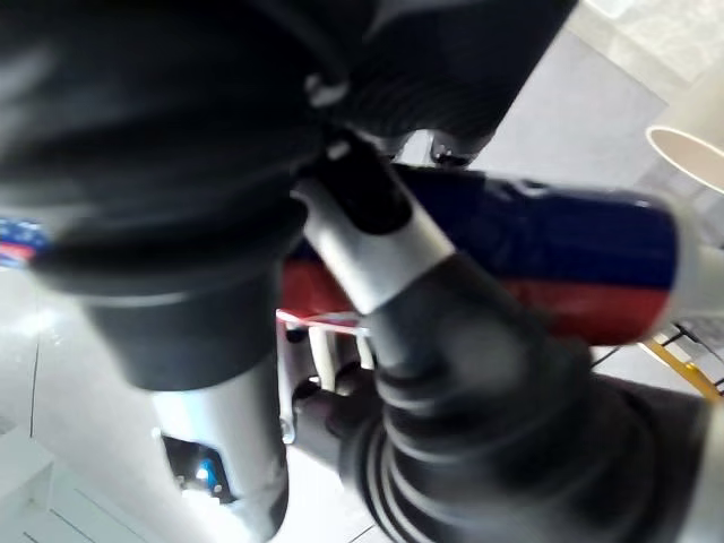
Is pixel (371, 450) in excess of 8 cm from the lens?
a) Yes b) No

a

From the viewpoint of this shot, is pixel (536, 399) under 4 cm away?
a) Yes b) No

b

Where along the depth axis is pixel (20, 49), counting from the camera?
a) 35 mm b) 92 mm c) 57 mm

a

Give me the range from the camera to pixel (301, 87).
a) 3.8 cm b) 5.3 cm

b

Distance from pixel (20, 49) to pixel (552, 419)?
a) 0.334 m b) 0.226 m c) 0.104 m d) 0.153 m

c

